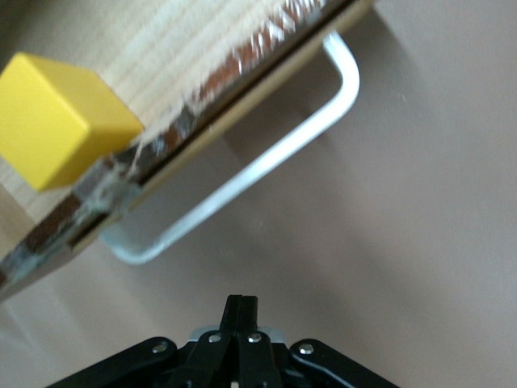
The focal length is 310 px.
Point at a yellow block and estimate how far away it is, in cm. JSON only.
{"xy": [63, 119], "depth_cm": 14.7}
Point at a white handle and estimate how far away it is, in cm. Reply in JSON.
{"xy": [126, 250], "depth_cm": 18.2}
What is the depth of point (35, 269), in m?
0.159
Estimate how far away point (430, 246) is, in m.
0.291
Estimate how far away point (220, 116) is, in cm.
13.6
